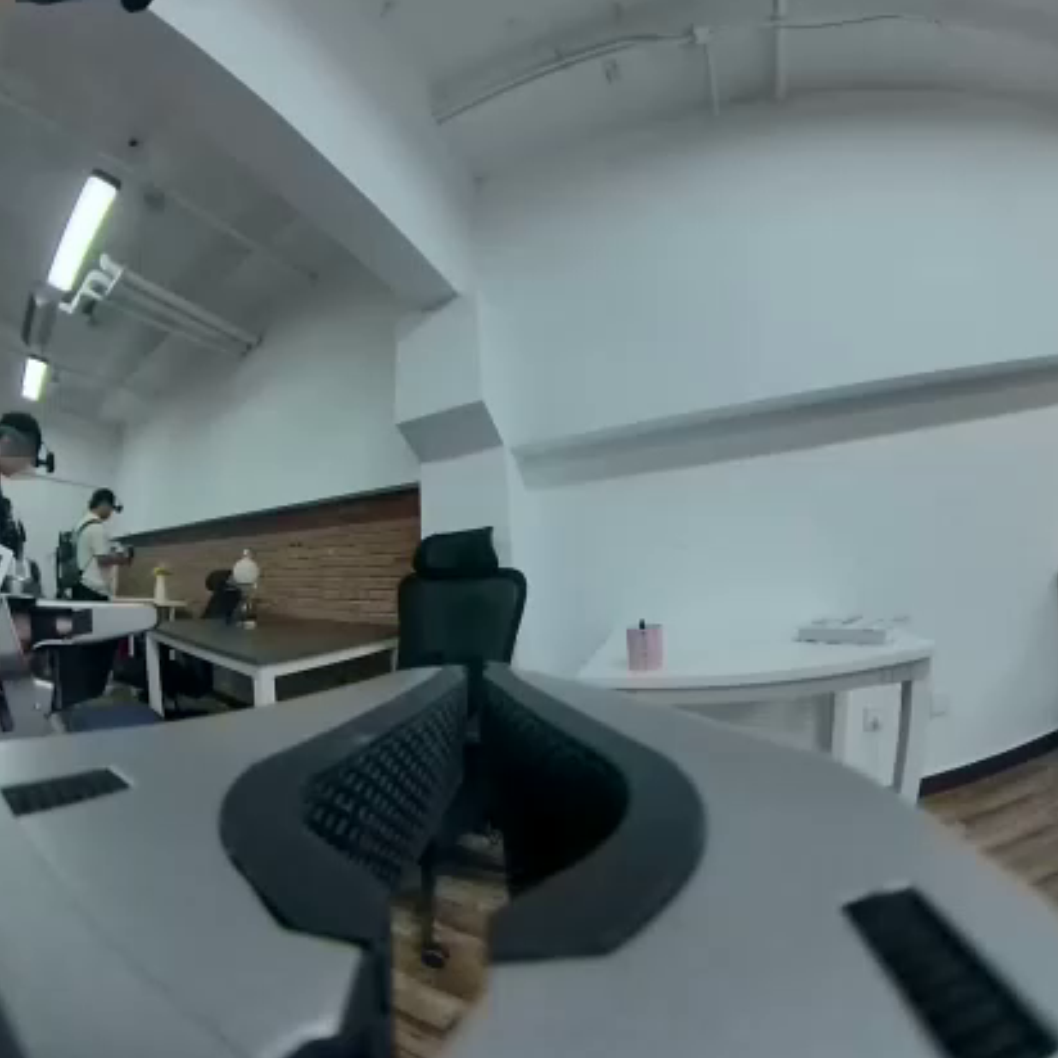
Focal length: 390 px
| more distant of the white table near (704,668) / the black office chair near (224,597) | the black office chair |
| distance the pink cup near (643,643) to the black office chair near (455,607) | 675mm |
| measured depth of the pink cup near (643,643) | 806mm |
